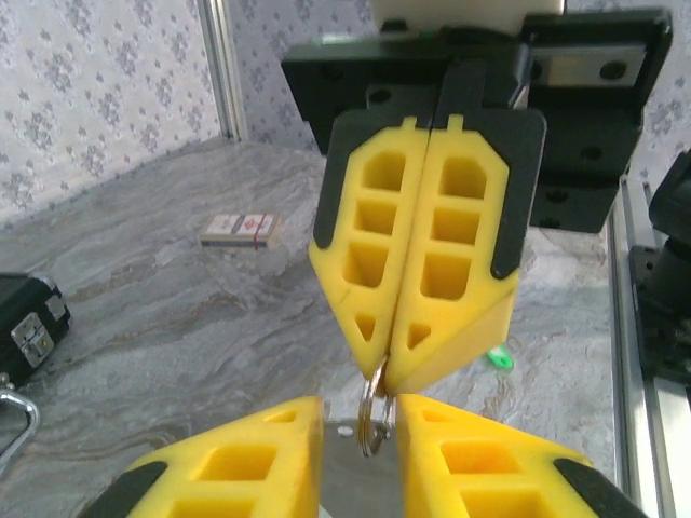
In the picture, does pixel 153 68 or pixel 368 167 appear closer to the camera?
pixel 368 167

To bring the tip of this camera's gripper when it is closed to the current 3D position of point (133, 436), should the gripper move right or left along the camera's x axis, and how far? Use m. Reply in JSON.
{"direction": "left", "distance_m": 0.158}

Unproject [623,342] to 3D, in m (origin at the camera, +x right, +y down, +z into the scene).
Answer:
(0.242, 0.074, 0.372)

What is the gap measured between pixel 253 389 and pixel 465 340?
27.6cm

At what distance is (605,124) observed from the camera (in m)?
0.119

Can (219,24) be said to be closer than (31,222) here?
No

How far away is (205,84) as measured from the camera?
833 millimetres

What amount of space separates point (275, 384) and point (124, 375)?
0.422ft

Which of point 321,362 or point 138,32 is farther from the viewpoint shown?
point 138,32

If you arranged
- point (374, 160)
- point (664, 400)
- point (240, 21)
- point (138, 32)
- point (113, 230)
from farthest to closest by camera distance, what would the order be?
point (240, 21) → point (138, 32) → point (113, 230) → point (664, 400) → point (374, 160)

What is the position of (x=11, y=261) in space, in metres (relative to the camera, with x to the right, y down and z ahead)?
(-0.397, 0.002, 0.490)

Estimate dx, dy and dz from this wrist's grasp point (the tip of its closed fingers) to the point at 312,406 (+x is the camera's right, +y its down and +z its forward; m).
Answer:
(-0.009, -0.006, -0.009)

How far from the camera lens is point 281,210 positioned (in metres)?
0.580

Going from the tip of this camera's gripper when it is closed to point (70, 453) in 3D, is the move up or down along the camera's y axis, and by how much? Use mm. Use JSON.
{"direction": "down", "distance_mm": 101}

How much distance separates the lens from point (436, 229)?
0.333ft

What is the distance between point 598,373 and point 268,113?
0.757 meters

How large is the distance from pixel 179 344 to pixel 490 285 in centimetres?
34.6

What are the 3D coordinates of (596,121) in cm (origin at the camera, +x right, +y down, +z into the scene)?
(7.0, -4.0, 12.0)

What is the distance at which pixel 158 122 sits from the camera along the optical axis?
75.1 cm

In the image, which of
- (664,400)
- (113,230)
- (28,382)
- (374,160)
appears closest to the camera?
(374,160)

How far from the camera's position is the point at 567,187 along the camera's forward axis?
135 mm

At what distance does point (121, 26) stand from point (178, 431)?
2.103ft

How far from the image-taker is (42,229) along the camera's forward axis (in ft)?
1.806

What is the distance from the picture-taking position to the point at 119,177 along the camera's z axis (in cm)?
68.4

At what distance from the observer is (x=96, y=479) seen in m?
0.278

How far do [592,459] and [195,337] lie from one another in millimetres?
328

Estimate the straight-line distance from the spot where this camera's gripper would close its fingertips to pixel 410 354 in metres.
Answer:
0.018
